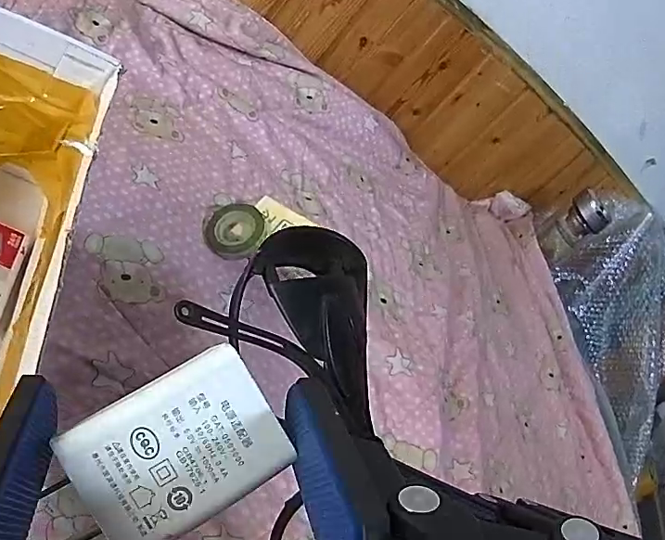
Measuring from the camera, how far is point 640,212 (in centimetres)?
100.1

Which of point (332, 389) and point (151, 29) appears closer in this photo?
point (332, 389)

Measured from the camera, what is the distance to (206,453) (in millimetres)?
107

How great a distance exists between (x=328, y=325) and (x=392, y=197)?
1.890ft

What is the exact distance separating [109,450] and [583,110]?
91.7 cm

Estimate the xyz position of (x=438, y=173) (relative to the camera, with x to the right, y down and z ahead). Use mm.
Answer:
(173, -149, 894)

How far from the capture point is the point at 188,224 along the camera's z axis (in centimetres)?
44.9

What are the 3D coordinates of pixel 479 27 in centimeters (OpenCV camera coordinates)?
(21.6, -31.6, 70.9)

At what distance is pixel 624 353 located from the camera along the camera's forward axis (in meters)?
0.974

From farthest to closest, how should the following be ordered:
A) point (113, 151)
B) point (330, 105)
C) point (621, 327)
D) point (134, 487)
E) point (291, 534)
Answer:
point (621, 327)
point (330, 105)
point (113, 151)
point (291, 534)
point (134, 487)

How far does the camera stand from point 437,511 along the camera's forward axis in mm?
84

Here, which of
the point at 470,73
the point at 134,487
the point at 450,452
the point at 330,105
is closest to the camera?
the point at 134,487

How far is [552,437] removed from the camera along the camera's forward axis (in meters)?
0.693

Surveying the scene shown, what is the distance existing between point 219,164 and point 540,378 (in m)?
0.518

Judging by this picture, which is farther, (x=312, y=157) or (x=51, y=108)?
(x=312, y=157)

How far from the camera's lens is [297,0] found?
0.647m

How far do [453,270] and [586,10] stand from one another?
0.422m

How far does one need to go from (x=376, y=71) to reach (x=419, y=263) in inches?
10.44

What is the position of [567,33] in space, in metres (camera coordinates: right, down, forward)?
(0.360, -0.323, 0.730)

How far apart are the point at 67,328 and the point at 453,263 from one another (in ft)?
1.760

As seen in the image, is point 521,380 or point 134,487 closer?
point 134,487

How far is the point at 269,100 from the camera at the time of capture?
64.6 cm

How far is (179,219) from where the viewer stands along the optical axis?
446mm
